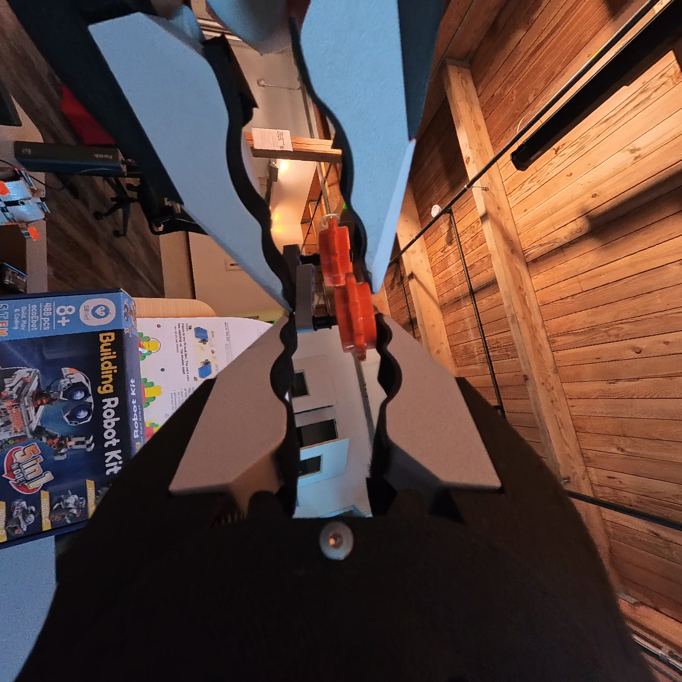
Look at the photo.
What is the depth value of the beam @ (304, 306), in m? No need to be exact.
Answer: 0.13 m
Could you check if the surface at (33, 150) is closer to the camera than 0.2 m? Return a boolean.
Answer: false
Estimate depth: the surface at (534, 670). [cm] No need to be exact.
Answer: 4 cm
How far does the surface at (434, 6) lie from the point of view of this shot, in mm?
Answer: 68 mm
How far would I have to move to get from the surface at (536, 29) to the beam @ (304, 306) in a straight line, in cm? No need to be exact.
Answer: 339 cm
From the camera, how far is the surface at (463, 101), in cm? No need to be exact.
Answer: 260 cm
